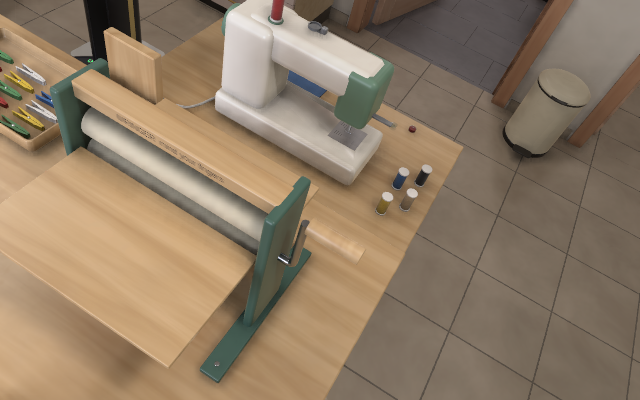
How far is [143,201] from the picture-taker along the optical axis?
2.273 feet

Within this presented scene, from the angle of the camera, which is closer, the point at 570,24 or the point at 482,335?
the point at 482,335

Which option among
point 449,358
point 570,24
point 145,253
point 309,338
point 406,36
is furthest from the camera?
point 406,36

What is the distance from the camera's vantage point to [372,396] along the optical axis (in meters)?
1.623

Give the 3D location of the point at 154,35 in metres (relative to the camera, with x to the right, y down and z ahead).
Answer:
(-0.821, -0.816, 2.501)

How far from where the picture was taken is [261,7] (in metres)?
1.022

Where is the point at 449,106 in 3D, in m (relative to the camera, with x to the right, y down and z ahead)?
(0.680, -0.491, 2.647)

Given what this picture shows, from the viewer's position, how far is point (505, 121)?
2.669 meters

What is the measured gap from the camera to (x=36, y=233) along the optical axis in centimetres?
63.1

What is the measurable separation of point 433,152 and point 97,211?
2.741 feet

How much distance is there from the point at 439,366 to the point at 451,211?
0.712m

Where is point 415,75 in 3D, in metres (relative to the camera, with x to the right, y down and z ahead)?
(0.522, -0.680, 2.754)

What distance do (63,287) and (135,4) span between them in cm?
128.7

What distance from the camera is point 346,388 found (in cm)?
162.2

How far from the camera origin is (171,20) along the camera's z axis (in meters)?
2.603

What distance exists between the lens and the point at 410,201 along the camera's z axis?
1.089 meters

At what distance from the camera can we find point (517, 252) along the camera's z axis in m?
2.126

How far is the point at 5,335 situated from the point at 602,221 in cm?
240.3

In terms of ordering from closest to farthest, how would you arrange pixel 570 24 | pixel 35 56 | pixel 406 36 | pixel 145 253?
pixel 145 253 → pixel 35 56 → pixel 570 24 → pixel 406 36

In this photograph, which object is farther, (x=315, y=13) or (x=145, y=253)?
(x=315, y=13)

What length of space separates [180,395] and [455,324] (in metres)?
1.331

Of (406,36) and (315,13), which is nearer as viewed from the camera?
(315,13)

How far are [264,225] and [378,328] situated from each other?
1.285 meters
